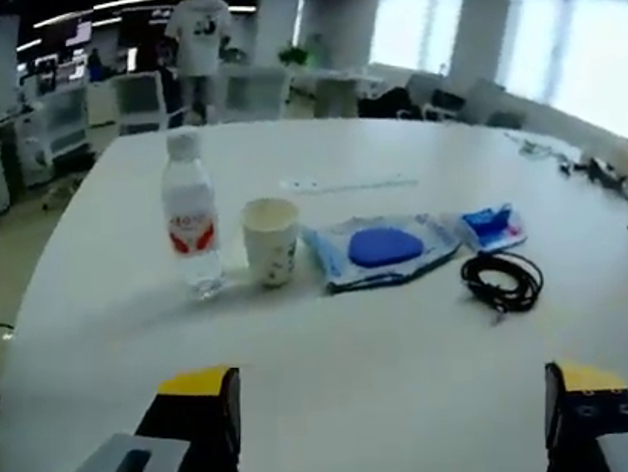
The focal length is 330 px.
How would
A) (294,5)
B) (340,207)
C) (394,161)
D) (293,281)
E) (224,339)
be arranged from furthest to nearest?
(294,5), (394,161), (340,207), (293,281), (224,339)

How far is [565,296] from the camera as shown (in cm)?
34.6

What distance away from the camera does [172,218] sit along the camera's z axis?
11.21 inches

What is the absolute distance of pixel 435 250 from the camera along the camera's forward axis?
0.422 meters

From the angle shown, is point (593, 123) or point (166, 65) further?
point (166, 65)

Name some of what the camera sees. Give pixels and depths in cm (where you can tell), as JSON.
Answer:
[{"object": "paper cup", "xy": [271, 241], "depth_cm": 32.3}, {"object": "person", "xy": [202, 45], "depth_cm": 214.1}, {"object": "small blue packet", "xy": [493, 226], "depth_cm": 47.5}, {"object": "black coiled cable", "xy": [501, 278]}, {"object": "white table", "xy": [366, 359], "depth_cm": 28.3}, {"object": "water bottle", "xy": [187, 218]}]

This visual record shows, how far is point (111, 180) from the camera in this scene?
0.616 meters

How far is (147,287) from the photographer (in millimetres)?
353

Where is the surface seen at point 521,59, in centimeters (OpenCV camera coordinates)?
(171.2, -156.6, 209.2)

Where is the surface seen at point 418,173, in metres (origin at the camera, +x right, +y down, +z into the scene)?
(0.236, -0.142, 0.704)

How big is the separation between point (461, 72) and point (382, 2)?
200.2cm

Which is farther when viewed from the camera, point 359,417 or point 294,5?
point 294,5

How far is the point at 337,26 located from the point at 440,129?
4.873m

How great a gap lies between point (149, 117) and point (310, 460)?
2367 millimetres

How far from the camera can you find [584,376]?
7.8 centimetres

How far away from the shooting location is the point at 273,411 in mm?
236

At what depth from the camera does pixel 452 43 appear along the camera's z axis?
2.790 meters

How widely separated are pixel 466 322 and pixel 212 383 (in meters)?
0.305
